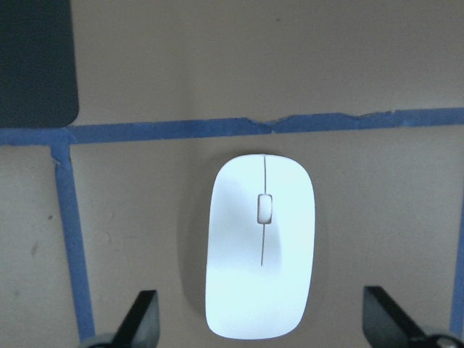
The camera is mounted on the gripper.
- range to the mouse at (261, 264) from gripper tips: 0.038 metres
